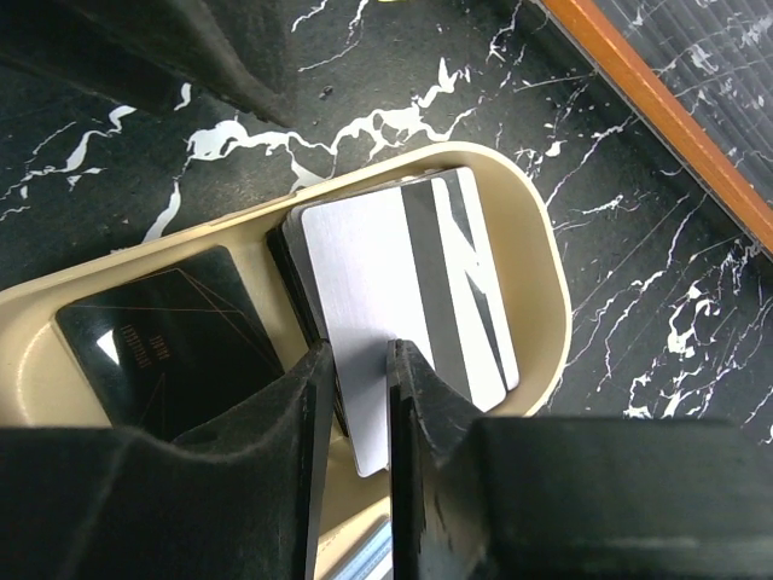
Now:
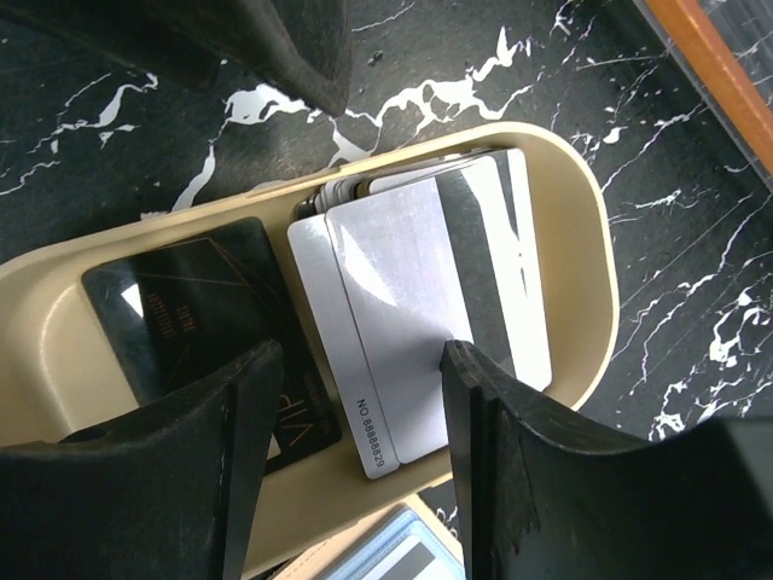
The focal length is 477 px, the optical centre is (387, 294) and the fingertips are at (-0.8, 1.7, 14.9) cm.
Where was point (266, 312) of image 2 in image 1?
[237, 336]
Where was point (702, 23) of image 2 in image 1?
[620, 45]
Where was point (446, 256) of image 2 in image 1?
[401, 268]
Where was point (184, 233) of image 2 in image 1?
[155, 264]
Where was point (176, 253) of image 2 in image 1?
[148, 285]
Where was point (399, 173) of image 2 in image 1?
[357, 195]
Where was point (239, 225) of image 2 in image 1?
[207, 254]
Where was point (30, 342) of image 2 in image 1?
[8, 381]
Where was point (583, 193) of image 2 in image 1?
[527, 203]
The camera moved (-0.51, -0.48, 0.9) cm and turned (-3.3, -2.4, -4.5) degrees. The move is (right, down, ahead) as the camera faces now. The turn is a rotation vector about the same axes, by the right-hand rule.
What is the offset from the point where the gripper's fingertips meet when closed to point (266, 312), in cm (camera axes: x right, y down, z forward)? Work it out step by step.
Same point in image 1: (237, 336)
Lens distortion: small
Without the rotation = (237, 336) rotated by (3.3, 2.4, 4.5) degrees = (257, 297)
Disparity in y = 297 - 312 = -15 px
Pixels from centre = 297 - 294 = 3 px
Depth = (focal length · move down - pixels from centre · move ahead) / disparity = (477 · (-0.48) - 3 · 0.9) / (-15) = (-228.96 - 2.7) / (-15) = -231.66 / (-15) = 15.4 cm
Right of the camera = (x - centre x) · depth / focal length = (266 - 387) · 15.4 / 477 = -3.9 cm
Down from the camera = (y - centre y) · depth / focal length = (312 - 294) · 15.4 / 477 = 0.6 cm
Offset = (right, down, depth) - fingertips = (-3.9, 0.6, 15.4) - (-0.8, 1.7, 14.9) = (-3.1, -1.1, 0.5) cm
Between the fingers? maybe
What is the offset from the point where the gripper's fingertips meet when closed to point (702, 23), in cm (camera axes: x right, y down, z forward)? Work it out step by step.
Same point in image 1: (620, 45)
Lens distortion: small
Without the rotation = (620, 45) rotated by (3.3, 2.4, 4.5) degrees = (674, 24)
Disparity in x = 674 - 702 = -28 px
Pixels from centre = 674 - 387 = 287 px
Depth = (focal length · move right - pixels from centre · move ahead) / disparity = (477 · (-0.51) - 287 · 0.9) / (-28) = (-243.27 - 258.3) / (-28) = -501.57 / (-28) = 17.9 cm
Right of the camera ≈ 12.0 cm
Down from the camera ≈ -10.3 cm
Offset = (right, down, depth) - fingertips = (12.0, -10.3, 17.9) - (-0.8, 1.7, 14.9) = (12.8, -12.0, 3.0) cm
Between the fingers? no
